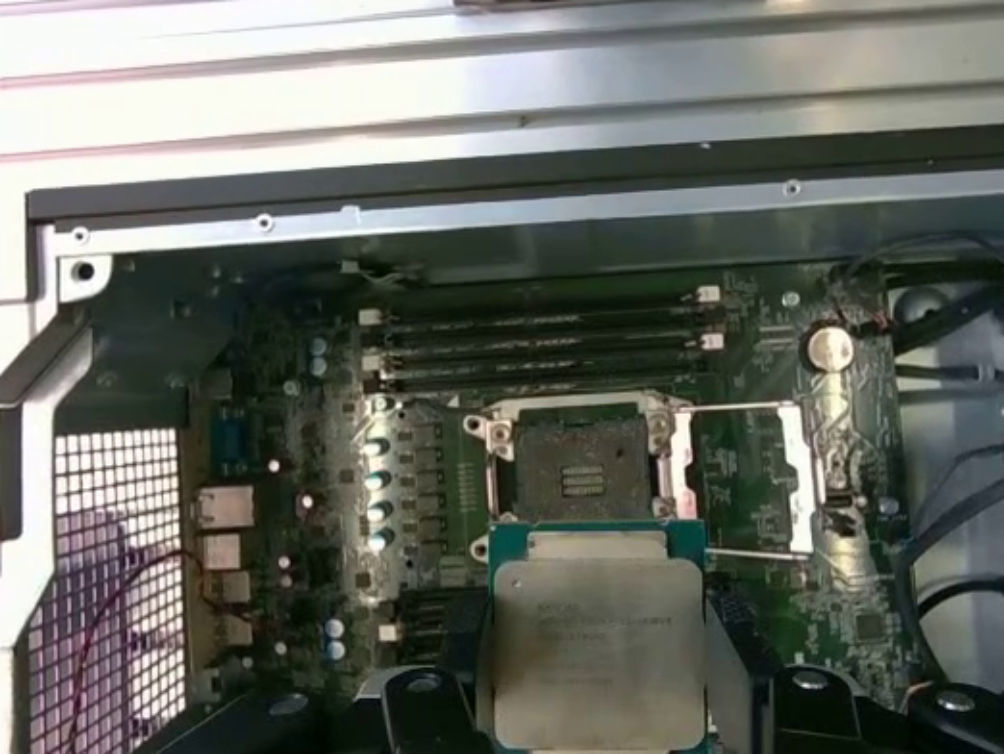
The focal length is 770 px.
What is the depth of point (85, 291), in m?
0.202
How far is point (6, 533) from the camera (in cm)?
21.0
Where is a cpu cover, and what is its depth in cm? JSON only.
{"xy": [749, 466], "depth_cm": 33.9}
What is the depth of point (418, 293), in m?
0.347
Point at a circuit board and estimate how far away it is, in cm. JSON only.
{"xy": [289, 443], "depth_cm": 34.3}
